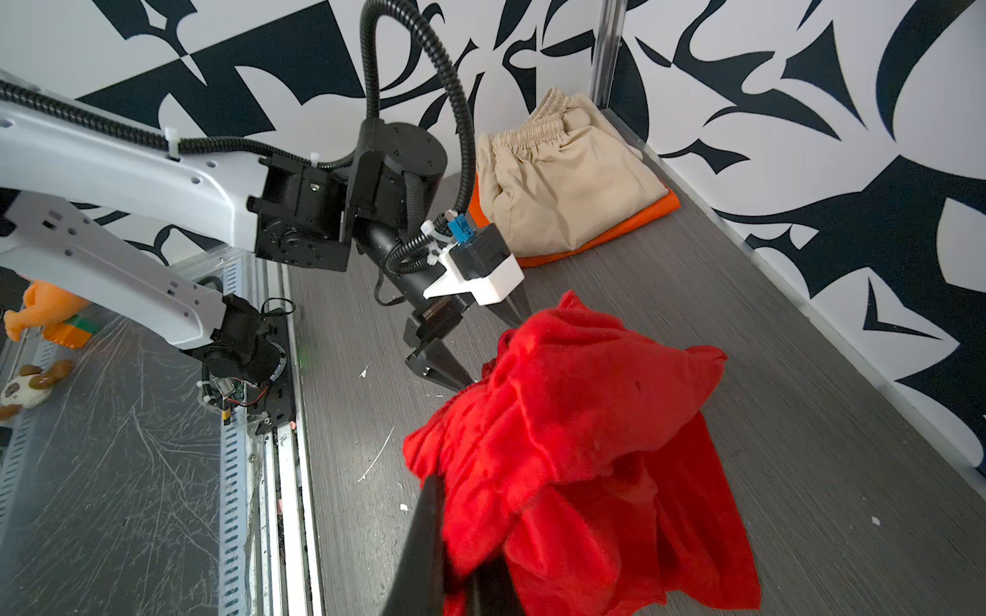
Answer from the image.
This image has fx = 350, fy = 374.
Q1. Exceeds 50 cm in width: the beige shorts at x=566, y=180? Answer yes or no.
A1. no

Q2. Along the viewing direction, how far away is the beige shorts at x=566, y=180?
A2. roughly 0.577 m

